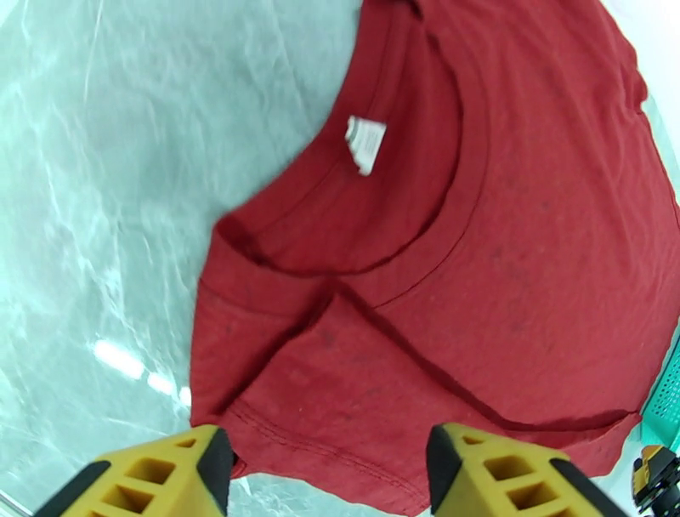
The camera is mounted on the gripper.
How should the gripper move laterally to back off from the T-shirt near (487,282): to the right or to the left? Answer: Left.
Tell me: which way should the gripper move sideways to avoid the small white label, left or right? Answer: Left.
Relative to the small white label, is the T-shirt near (487,282) up or down in the image? Answer: Down.
Would the gripper's fingertips pass the small white label on a forward move of 16cm? Answer: Yes.
